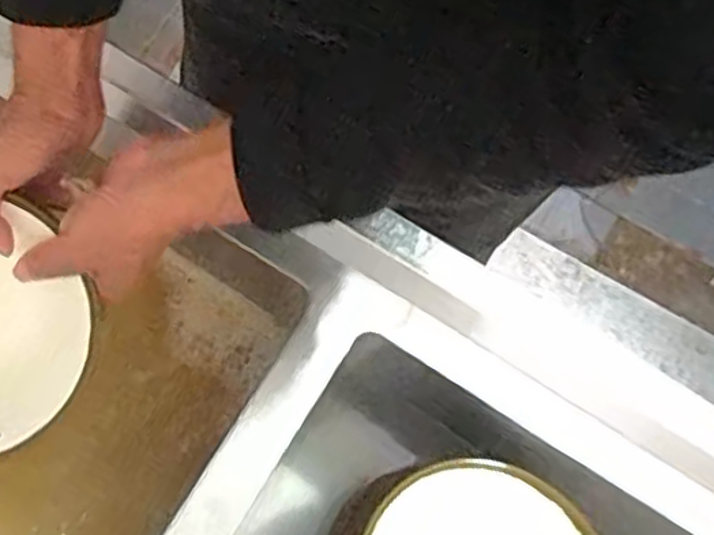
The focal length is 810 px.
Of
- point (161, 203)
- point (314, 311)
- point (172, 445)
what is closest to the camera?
point (161, 203)

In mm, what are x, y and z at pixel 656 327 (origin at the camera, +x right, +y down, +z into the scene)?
(478, 98, 1501)

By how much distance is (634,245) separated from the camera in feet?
5.079

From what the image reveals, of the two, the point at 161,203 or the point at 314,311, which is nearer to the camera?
the point at 161,203

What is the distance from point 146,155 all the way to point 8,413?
0.196 meters

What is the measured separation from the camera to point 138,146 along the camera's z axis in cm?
47.1

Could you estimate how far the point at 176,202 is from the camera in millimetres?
446

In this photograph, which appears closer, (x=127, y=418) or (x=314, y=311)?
(x=314, y=311)

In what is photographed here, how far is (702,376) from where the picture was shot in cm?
151.2

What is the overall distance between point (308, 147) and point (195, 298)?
31.4cm

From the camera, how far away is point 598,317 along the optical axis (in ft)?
4.893

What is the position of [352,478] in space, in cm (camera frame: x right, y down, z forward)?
(-1.0, 19.9, 79.1)

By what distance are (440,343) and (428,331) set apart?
0.013 metres

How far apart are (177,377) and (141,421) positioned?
0.049 meters

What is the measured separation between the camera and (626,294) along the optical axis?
1.511m

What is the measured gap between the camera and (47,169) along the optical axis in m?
0.475

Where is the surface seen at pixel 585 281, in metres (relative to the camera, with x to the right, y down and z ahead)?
(0.374, 0.022, 1.517)

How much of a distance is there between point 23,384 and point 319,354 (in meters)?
0.207

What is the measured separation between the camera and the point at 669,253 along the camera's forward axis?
1542 mm

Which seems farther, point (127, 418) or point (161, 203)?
point (127, 418)

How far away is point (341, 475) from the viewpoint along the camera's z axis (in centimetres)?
79.2

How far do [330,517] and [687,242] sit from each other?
101.1cm

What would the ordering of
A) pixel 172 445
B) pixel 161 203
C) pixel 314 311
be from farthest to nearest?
pixel 172 445 → pixel 314 311 → pixel 161 203
